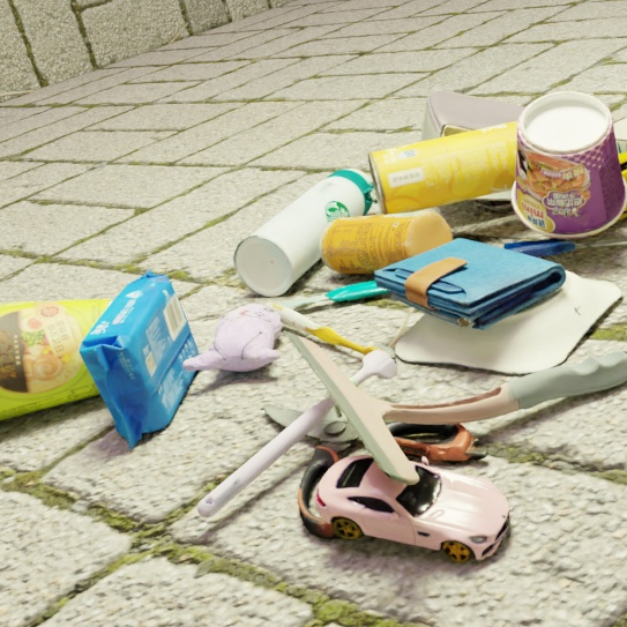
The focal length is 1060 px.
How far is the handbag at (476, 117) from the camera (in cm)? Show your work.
Edge pixels: (493, 98), (478, 199)
Real span across the view ≈ 11.7 cm
Apparent span = sqrt((493 - 478)^2 + (199 - 98)^2) = 102 px
Depth = focal length * real span / apparent span = 1060 * 11.7 / 102 = 121.6 cm
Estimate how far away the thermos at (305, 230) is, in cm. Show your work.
Edge pixels: (245, 284), (362, 173)
Real span across the view ≈ 17.5 cm
Apparent span = sqrt((362 - 245)^2 + (284 - 173)^2) = 161 px
Depth = focal length * real span / apparent span = 1060 * 17.5 / 161 = 115.2 cm
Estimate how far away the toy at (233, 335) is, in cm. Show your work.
Edge pixels: (187, 359), (277, 358)
Real span across the view ≈ 7.9 cm
Apparent span = sqrt((277 - 187)^2 + (359 - 358)^2) = 90 px
Depth = focal length * real span / apparent span = 1060 * 7.9 / 90 = 93.0 cm
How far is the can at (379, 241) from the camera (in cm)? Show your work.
Edge pixels: (320, 249), (452, 236)
Real span across the view ≈ 12.9 cm
Apparent span = sqrt((452 - 320)^2 + (249 - 236)^2) = 133 px
Depth = focal length * real span / apparent span = 1060 * 12.9 / 133 = 102.8 cm
